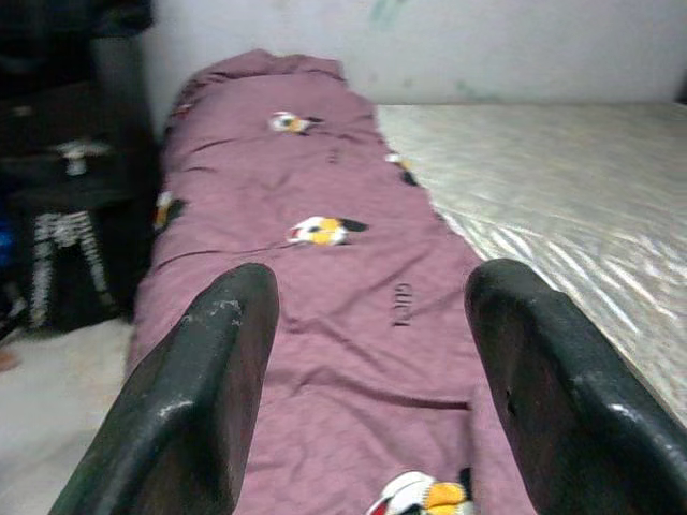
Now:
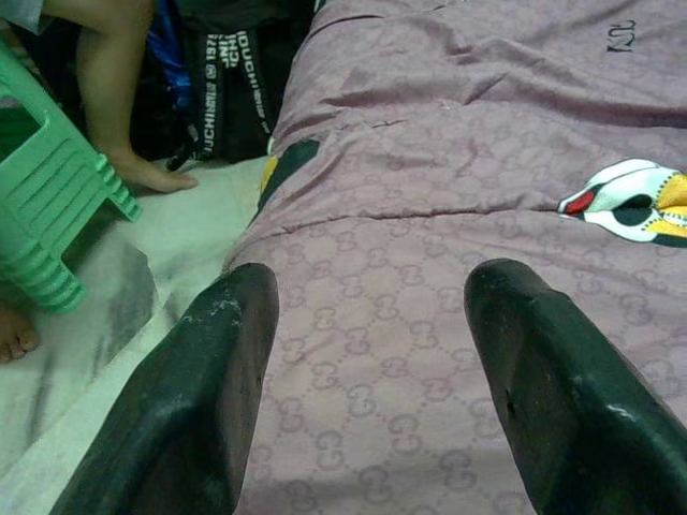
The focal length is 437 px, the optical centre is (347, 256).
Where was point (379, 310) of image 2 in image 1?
out of view
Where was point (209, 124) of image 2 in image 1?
[41, 299]
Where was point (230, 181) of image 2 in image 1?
[64, 355]
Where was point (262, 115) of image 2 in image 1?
[103, 287]
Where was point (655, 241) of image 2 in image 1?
out of view
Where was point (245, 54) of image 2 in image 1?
[85, 232]
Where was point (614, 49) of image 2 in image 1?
[398, 322]
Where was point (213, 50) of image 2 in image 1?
[47, 229]
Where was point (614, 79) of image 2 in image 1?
[398, 358]
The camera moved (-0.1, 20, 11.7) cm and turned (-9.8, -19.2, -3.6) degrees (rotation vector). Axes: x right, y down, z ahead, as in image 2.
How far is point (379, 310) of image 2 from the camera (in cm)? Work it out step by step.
Same point in image 1: out of view, so can't triangulate
Depth by eye ≈ 23.4 cm
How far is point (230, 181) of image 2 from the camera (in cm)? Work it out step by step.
Same point in image 1: (64, 355)
Lens distortion: small
Without the rotation = (64, 355) rotated by (9.8, 19.2, 3.6) degrees = (241, 259)
Disparity in y = 259 − 181 = 78 px
Pixels from centre = 259 − 256 = 3 px
Depth = (focal length × move down − pixels from centre × move ahead) ÷ disparity = (437 × 20 − 3 × 11.7) ÷ 78 = (8740 − 35.1) ÷ 78 = 8704.9 ÷ 78 = 111.6 cm
